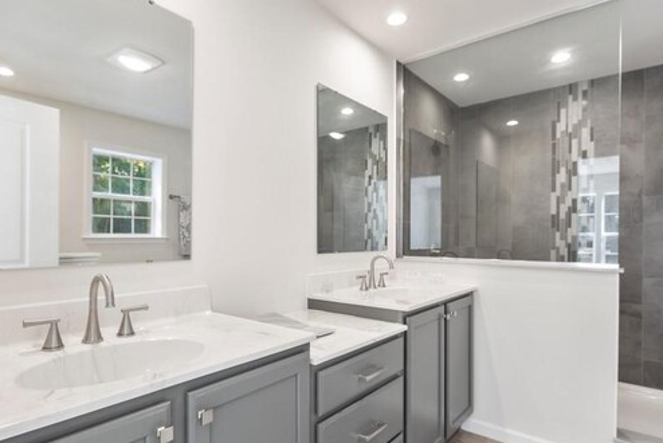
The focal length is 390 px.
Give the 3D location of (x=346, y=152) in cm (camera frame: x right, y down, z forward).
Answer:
(9, -42, 245)

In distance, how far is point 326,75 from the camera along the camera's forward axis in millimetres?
2333

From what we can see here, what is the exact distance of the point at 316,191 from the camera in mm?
2217

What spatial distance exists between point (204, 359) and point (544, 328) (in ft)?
6.89

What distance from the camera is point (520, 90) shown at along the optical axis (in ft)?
9.08

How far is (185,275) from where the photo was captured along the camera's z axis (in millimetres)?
1551

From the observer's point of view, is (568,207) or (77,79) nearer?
(77,79)

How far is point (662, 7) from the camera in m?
2.37

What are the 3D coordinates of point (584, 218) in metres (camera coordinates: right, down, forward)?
(1.49, -0.02, 2.40)

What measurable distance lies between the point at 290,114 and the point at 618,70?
1.87 m

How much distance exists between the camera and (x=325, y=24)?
233 centimetres

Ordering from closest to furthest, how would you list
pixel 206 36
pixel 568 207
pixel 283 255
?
pixel 206 36, pixel 283 255, pixel 568 207

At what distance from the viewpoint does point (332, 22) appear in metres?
2.38

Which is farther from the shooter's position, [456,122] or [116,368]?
[456,122]

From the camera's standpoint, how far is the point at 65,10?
49.0 inches

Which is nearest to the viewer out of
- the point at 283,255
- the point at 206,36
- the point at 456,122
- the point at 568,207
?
the point at 206,36

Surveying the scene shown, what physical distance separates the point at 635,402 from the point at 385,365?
2526mm

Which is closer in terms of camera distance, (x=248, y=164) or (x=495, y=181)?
(x=248, y=164)

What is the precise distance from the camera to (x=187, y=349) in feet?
3.99

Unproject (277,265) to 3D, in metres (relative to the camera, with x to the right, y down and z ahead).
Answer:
(-0.28, 0.22, 1.95)

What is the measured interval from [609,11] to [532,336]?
190cm

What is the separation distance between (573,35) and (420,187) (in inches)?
50.3

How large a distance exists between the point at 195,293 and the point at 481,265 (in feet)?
6.07
